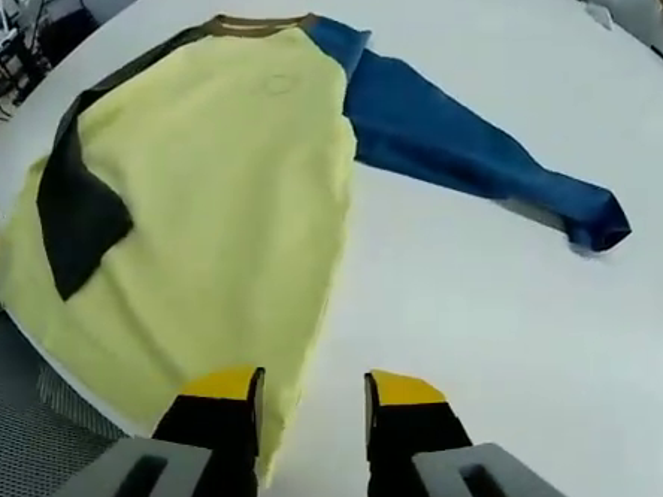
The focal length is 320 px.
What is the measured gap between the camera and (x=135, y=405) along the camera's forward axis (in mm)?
148

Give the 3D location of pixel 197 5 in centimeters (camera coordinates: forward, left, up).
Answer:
(37.5, 21.8, 40.7)

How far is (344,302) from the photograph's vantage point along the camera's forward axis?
0.178 metres

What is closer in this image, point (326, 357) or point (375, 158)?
point (326, 357)

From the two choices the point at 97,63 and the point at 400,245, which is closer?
the point at 400,245

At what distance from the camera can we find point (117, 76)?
273mm

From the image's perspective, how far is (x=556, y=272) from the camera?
18.2 cm

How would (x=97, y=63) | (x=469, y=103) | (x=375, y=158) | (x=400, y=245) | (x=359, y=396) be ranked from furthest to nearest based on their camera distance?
(x=97, y=63) → (x=469, y=103) → (x=375, y=158) → (x=400, y=245) → (x=359, y=396)

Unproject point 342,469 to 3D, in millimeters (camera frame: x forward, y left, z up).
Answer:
(139, -8, -119)

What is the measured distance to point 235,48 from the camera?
0.282 metres

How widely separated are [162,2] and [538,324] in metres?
0.748

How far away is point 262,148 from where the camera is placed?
0.724ft

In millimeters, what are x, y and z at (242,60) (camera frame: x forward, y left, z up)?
(272, 89, 193)

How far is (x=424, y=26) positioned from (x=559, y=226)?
0.292 metres

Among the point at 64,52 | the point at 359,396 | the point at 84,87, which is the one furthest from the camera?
the point at 64,52

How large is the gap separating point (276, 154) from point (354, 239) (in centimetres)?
8.4

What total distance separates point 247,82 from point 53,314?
0.264 metres

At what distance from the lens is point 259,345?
6.49 inches

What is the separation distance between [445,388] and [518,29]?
0.503 meters

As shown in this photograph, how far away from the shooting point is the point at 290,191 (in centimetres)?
20.3

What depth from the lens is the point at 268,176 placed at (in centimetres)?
21.0

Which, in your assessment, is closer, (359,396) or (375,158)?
(359,396)
